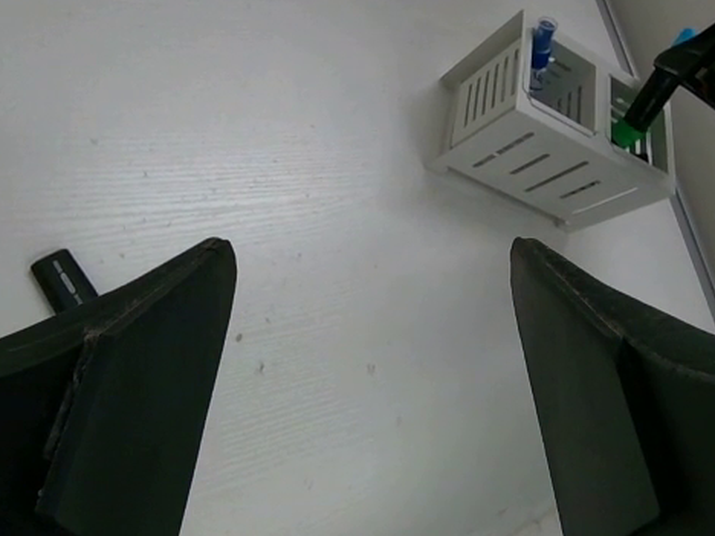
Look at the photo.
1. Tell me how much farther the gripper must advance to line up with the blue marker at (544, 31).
Roughly 32.4 centimeters
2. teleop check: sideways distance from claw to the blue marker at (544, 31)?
Right 13.1 centimeters
